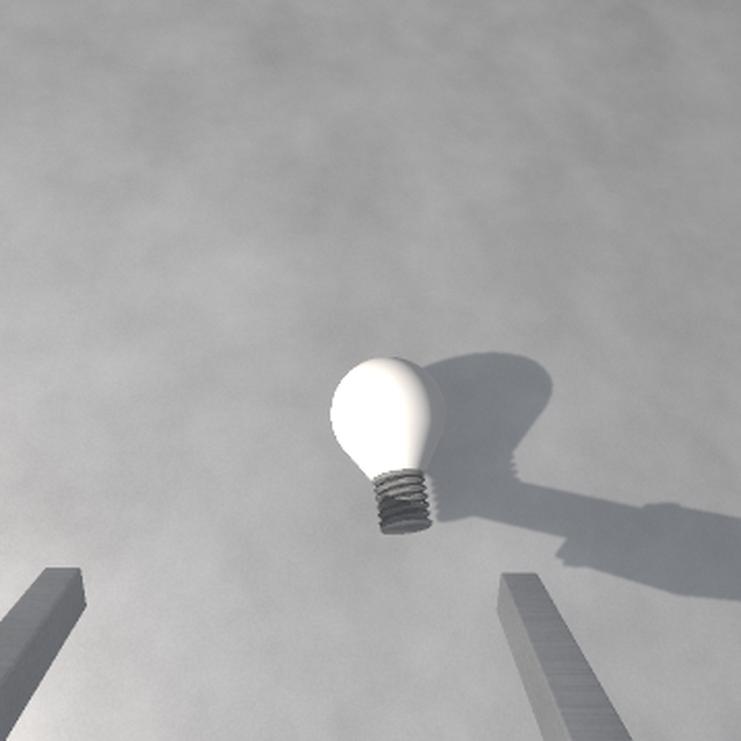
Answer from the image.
[request] Should the gripper go up or down in the onboard camera view so it's aimed squarely at pixel x=102, y=52?
[reply] up
[request] The bulb sits on which side of the fingers, left or right?
[reply] right
[request] Distance from the end of the fingers to pixel x=77, y=60, please. Measure in centimetres. Round it. Say it as you would aloud.
[reply] twenty-six centimetres
[request] How far from the tips of my gripper is pixel x=568, y=205? Measure in centimetres. Round it. Say it as you would aloud.
[reply] twenty-three centimetres
